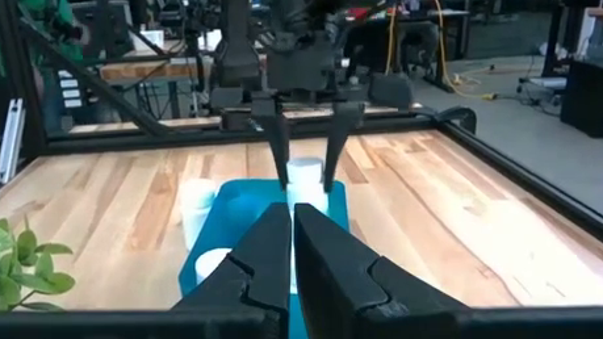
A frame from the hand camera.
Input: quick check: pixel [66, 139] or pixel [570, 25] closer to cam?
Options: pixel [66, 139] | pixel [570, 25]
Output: pixel [66, 139]
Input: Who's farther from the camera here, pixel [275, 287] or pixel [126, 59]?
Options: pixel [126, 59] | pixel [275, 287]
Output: pixel [126, 59]
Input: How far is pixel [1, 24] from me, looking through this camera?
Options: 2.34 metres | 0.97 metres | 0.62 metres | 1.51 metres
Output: 0.62 metres
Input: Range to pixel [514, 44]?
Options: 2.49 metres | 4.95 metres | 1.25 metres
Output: 4.95 metres
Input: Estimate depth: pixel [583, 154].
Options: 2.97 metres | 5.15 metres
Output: 2.97 metres
